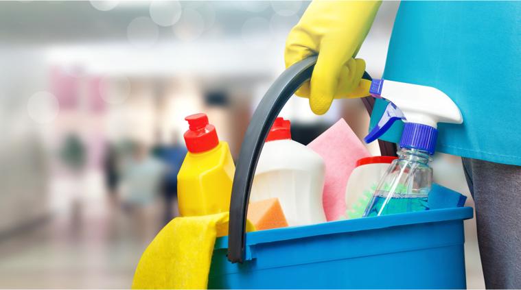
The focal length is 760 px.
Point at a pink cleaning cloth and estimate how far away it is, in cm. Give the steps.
Position in the image: (338, 164)
Endpoints: (332, 220), (342, 118)
Span in pixels = sqrt((342 - 332)**2 + (220 - 118)**2) = 102 px
Actual span ~ 13.0 cm
Depth = focal length * actual span / span in pixels = 760 * 13.0 / 102 = 96.9 cm
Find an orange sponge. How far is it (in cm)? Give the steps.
Position in the image: (266, 214)
Endpoints: (248, 210), (285, 218)
Span in pixels = sqrt((285 - 248)**2 + (218 - 210)**2) = 38 px
Actual span ~ 4.1 cm
Depth = focal length * actual span / span in pixels = 760 * 4.1 / 38 = 82.0 cm
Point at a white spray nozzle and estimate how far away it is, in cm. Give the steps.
Position in the image: (413, 112)
Endpoints: (369, 92), (460, 123)
Span in pixels = sqrt((460 - 369)**2 + (123 - 92)**2) = 96 px
Actual span ~ 9.7 cm
Depth = focal length * actual span / span in pixels = 760 * 9.7 / 96 = 76.8 cm
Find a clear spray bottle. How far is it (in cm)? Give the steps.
Position in the image: (412, 144)
Endpoints: (397, 212), (419, 86)
Span in pixels = sqrt((419 - 397)**2 + (212 - 86)**2) = 128 px
Actual span ~ 13.2 cm
Depth = focal length * actual span / span in pixels = 760 * 13.2 / 128 = 78.4 cm
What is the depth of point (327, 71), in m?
0.80
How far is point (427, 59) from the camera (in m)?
0.79
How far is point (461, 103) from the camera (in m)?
0.76
